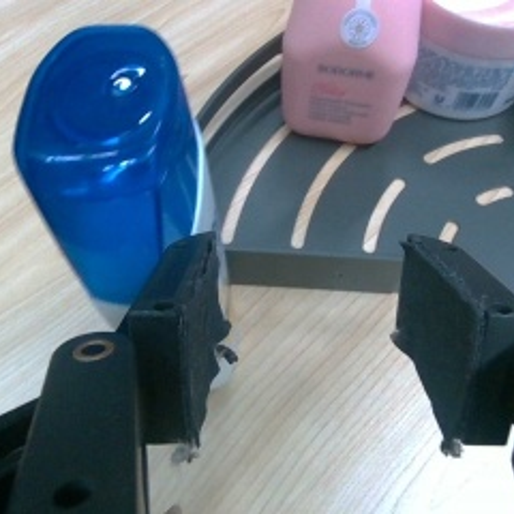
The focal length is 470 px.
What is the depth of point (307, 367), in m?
0.235
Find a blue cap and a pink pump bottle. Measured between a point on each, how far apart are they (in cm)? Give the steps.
Blue cap: pixel (106, 131), depth ≈ 9.1 cm
Pink pump bottle: pixel (352, 37), depth ≈ 22.2 cm
Gap in the image plane ≈ 10.8 cm
Depth gap = 22.2 − 9.1 = 13.1 cm
Total distance = √(gap in the image plane² + depth gap²) = √(10.8² + 13.1²) = 17.0 cm
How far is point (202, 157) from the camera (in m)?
0.119
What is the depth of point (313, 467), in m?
0.215
